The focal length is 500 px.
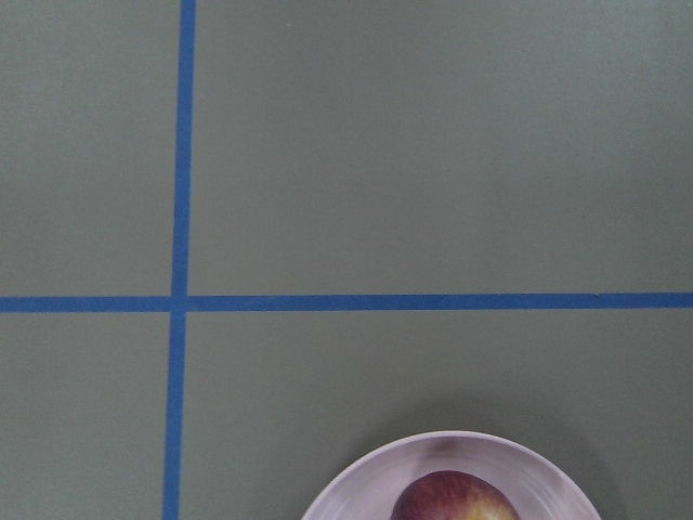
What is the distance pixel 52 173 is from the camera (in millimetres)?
309

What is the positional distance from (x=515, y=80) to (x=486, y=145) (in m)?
0.047

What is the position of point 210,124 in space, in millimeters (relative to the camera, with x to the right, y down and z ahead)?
(-85, -86, 313)

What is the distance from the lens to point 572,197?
0.318 m

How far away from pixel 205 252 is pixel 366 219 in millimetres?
101

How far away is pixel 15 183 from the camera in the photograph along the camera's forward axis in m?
0.308

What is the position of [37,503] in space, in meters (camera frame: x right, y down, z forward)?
(-0.184, 0.144, 0.297)

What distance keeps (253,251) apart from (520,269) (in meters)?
0.166

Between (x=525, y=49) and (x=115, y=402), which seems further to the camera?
(x=525, y=49)

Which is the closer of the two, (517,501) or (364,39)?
(517,501)

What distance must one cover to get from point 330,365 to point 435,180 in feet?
0.434

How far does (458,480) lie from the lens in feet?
0.916

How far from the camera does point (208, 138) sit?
0.312 m

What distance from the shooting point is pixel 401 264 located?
312 millimetres

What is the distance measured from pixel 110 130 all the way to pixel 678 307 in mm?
371

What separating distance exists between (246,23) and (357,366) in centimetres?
22.6

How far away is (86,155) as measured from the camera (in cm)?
31.0

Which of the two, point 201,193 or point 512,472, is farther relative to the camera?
point 201,193

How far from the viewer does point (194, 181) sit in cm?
31.1

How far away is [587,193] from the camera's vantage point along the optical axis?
318 millimetres

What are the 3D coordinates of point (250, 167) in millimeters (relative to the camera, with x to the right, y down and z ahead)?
(-60, -59, 312)
